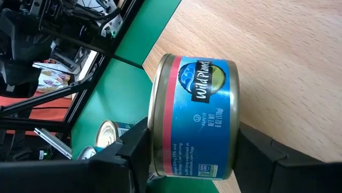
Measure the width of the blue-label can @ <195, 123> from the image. 4.4 centimeters
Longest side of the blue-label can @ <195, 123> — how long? 6.6 centimeters
